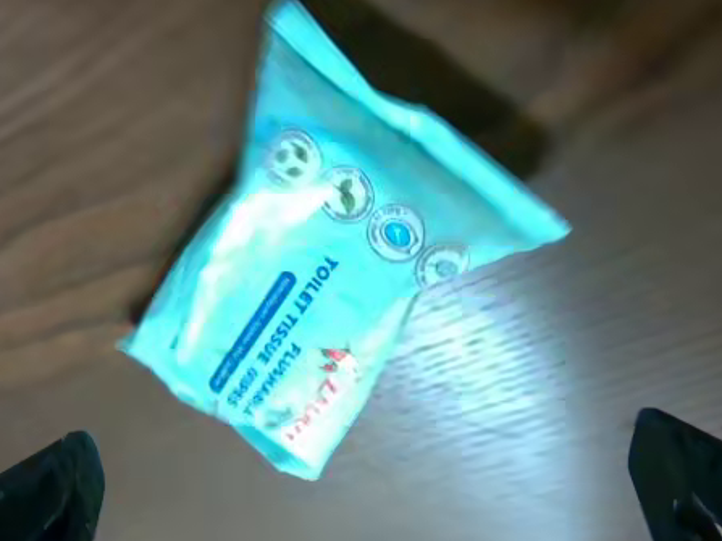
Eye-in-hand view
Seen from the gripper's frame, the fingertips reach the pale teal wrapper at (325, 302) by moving 0.3 inches to the left, 0.2 inches up and 2.2 inches forward.
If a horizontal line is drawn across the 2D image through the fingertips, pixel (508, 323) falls above it.
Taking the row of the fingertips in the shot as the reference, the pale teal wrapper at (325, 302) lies above it.
